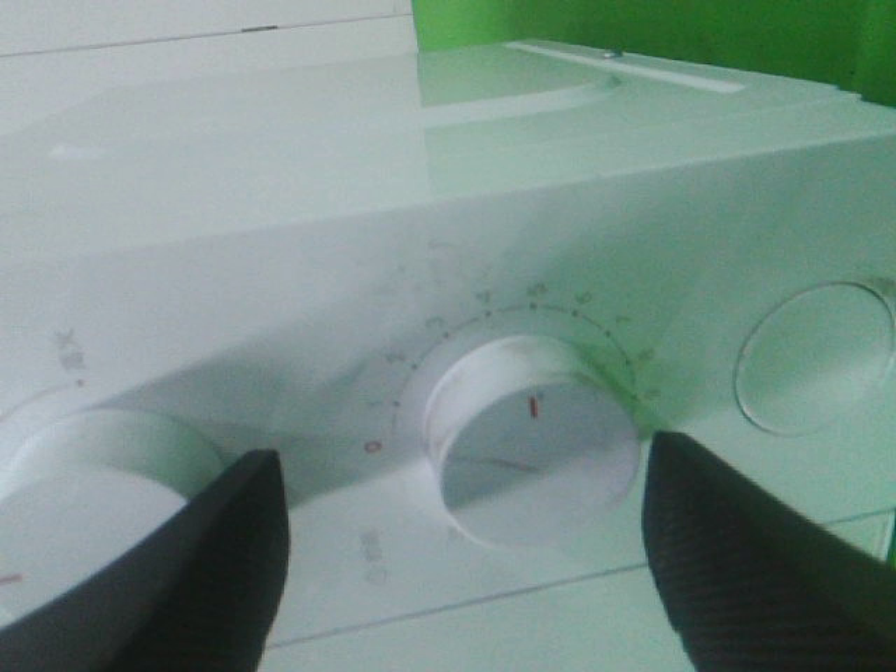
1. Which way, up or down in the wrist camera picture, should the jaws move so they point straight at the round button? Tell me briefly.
It's up.
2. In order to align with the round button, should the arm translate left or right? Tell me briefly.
For the round button, it's right.
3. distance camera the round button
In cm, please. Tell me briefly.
Roughly 14.0 cm from the viewpoint.
